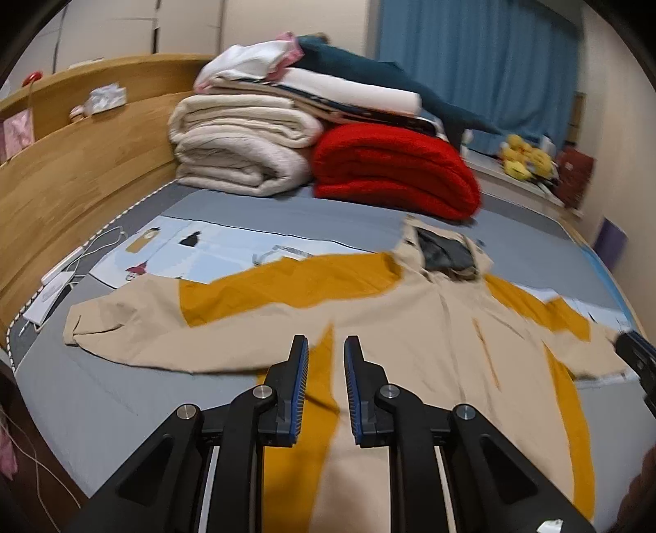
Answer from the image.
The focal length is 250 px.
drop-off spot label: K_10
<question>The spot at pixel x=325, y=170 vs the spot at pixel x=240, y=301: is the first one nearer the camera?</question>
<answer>no</answer>
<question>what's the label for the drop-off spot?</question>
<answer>K_10</answer>
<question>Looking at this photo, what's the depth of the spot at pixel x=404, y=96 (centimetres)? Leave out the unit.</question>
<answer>63.3</answer>
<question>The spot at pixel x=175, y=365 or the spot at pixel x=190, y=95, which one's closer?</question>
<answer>spot at pixel x=175, y=365</answer>
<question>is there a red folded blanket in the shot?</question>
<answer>yes, there is</answer>
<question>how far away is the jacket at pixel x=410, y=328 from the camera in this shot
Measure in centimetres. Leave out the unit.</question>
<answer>39.7</answer>
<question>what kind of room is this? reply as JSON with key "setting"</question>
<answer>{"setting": "bedroom"}</answer>
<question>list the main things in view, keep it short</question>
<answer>jacket, folded blankets, folded clothes, bed, curtain, yellow plush toys, gripper jaws</answer>
